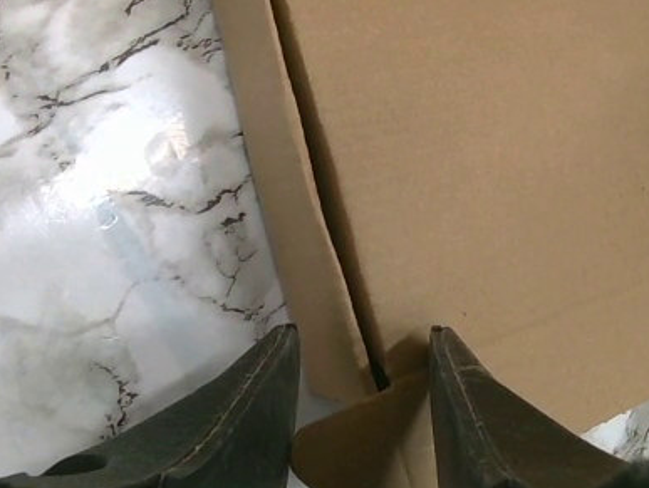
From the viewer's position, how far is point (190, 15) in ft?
0.57

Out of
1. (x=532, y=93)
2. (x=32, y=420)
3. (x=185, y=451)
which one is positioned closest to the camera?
(x=185, y=451)

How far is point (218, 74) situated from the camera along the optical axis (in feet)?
0.57

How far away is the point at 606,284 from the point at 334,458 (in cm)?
8.6

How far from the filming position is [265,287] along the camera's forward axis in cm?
17.4

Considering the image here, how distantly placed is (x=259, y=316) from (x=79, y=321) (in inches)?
1.68

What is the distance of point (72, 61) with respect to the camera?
0.16 metres

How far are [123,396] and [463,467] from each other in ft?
0.33

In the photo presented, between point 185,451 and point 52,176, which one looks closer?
point 185,451

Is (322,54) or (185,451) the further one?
(322,54)

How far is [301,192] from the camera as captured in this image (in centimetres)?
15.2

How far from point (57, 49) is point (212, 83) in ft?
0.12

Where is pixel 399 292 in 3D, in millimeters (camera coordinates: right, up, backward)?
(17, -11, -148)

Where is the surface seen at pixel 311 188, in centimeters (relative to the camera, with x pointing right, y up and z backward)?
(-0.3, 1.2, -14.8)

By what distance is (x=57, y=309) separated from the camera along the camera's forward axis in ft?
0.50

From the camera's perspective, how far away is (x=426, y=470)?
145mm

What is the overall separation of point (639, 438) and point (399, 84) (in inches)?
6.66

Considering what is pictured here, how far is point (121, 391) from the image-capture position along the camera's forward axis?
0.510 ft

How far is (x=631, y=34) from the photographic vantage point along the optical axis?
0.19m

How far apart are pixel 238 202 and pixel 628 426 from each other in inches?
6.55

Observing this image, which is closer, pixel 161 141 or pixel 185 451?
pixel 185 451

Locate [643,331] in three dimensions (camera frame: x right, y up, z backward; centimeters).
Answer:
(8.7, -2.4, -17.1)

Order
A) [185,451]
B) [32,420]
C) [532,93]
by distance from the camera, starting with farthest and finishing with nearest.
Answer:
1. [532,93]
2. [32,420]
3. [185,451]
